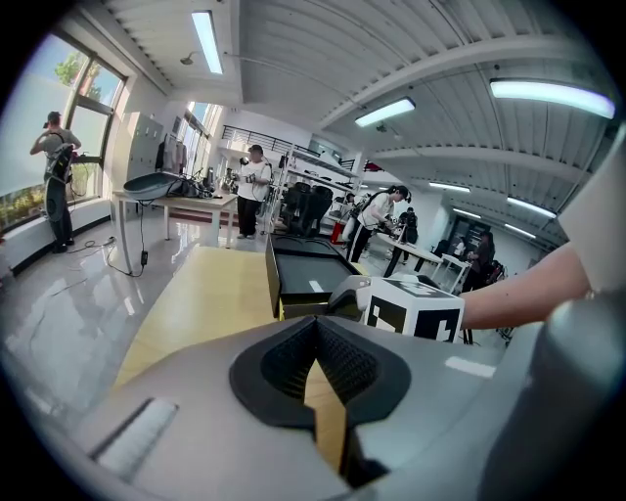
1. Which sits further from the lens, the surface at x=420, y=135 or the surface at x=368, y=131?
the surface at x=368, y=131
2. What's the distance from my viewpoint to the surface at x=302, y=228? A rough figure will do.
533 centimetres
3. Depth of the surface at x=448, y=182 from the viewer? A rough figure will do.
869 centimetres
